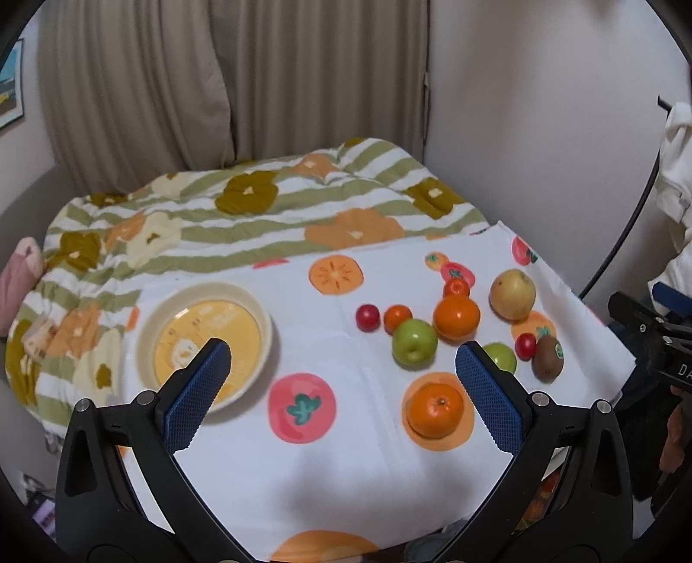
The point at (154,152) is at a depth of 99.0 cm.
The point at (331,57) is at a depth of 99.9 cm.
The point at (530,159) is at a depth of 72.2 cm.
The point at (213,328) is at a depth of 32.0 cm.
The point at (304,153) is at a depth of 131.3 cm.
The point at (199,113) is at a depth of 89.1 cm.
